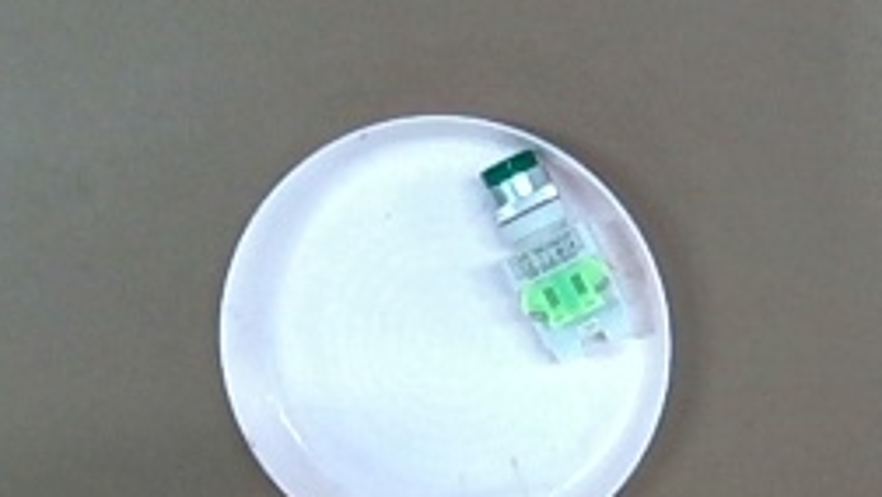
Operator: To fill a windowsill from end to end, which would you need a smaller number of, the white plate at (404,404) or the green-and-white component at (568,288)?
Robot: the white plate
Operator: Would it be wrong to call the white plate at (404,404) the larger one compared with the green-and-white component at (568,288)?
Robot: no
